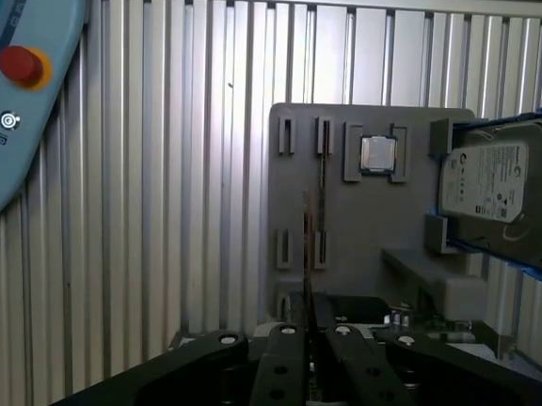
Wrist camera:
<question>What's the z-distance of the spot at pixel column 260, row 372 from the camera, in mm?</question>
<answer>Looks like 92 mm.</answer>
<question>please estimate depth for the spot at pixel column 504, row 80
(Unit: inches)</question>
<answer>Its depth is about 14.5 in.</answer>
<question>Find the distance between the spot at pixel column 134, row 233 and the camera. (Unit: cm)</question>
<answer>The spot at pixel column 134, row 233 sits about 37.6 cm away.</answer>
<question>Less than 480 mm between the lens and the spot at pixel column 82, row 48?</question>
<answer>yep</answer>
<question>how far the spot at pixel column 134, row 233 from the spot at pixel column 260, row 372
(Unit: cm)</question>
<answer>The distance is about 31.5 cm.</answer>
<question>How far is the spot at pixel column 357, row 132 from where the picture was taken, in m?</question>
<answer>Roughly 0.354 m.</answer>
